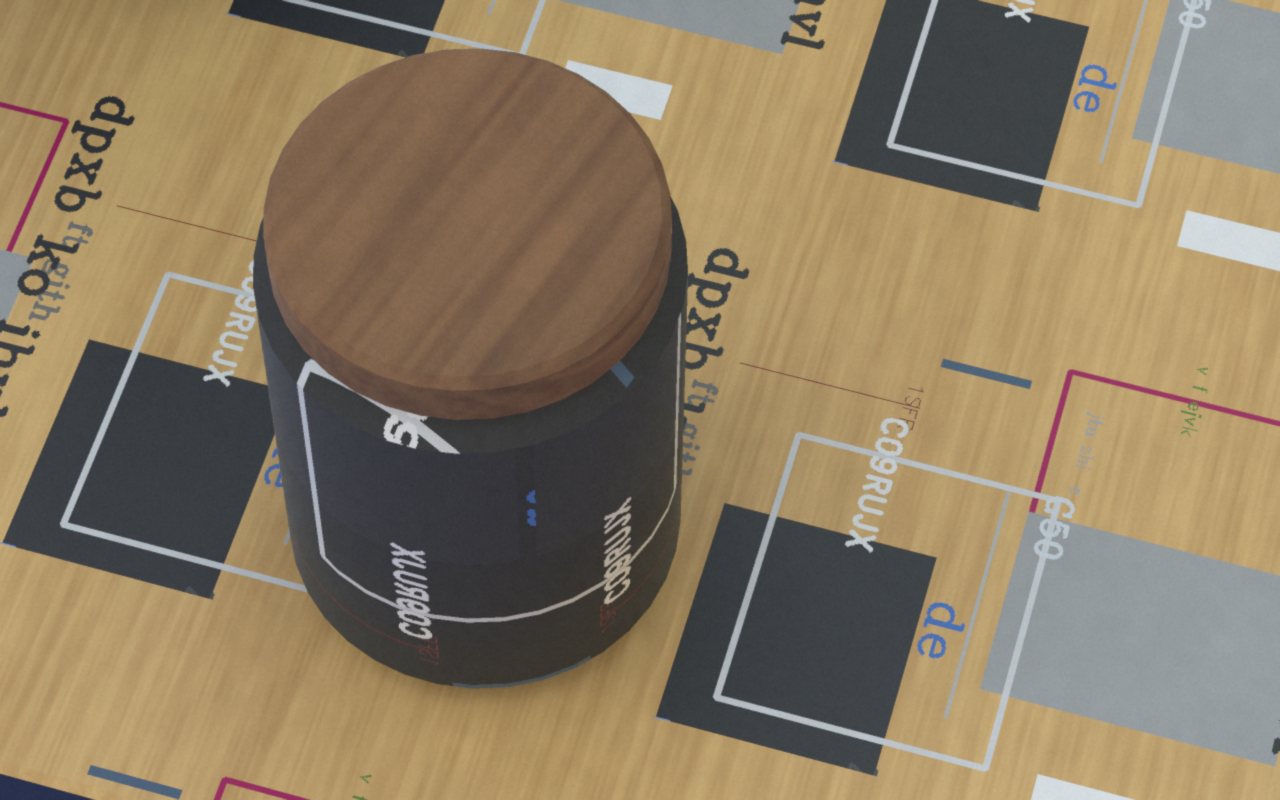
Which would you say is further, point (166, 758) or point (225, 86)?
point (225, 86)

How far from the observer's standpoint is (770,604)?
0.864 meters

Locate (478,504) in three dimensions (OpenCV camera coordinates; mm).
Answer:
(-32, 21, 776)

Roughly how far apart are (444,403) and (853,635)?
0.149 meters

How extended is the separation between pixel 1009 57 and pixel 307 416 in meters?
0.242

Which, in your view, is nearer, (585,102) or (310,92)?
(585,102)

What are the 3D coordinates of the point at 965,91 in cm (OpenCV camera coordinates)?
(7.8, -7.4, 93.5)

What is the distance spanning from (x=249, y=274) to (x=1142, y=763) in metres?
0.235

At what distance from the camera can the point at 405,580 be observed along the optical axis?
809 millimetres

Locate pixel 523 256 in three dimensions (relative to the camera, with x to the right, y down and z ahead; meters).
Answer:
(-0.023, -0.028, 0.758)

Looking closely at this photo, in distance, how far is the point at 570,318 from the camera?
0.751 m

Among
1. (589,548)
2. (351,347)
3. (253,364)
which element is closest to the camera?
(351,347)

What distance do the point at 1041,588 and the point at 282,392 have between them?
0.187 meters

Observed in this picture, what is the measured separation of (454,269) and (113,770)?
15.7 cm

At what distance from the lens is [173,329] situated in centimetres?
90.0

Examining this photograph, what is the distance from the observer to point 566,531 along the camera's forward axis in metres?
0.795

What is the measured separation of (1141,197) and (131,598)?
0.833ft

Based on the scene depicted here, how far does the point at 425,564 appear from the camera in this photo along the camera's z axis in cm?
80.0

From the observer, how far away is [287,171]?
767 millimetres

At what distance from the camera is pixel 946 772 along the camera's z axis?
2.769ft

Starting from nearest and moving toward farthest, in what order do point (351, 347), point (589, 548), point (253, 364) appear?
point (351, 347) < point (589, 548) < point (253, 364)

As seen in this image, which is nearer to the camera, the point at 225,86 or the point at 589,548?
the point at 589,548

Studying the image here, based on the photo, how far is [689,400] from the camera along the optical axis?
89.1 centimetres
